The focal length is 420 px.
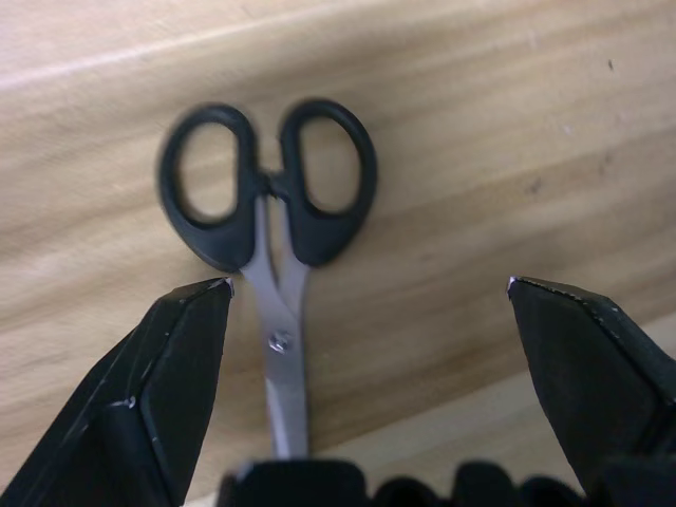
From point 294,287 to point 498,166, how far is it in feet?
0.24

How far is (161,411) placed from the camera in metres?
0.07

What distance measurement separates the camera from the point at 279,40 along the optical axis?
0.427ft

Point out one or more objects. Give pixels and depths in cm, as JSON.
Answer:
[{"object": "black scissors", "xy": [269, 222], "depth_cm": 11.9}]

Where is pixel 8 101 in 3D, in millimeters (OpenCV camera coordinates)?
(-97, -45, 121)

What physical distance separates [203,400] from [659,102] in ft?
0.55

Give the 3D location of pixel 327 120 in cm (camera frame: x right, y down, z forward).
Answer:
(-0.3, -4.1, 12.6)

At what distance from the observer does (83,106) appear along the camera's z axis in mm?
122

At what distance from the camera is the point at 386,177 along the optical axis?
125 mm

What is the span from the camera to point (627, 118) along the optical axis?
138 mm

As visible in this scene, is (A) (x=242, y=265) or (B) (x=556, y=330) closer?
(B) (x=556, y=330)

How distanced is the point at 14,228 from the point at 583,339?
0.468 feet

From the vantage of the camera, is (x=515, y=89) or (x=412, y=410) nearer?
(x=412, y=410)

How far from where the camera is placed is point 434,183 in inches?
5.00

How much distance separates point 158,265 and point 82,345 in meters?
0.03

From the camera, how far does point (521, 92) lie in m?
0.14

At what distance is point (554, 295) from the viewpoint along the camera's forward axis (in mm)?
86

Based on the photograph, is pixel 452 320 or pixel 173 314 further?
pixel 452 320
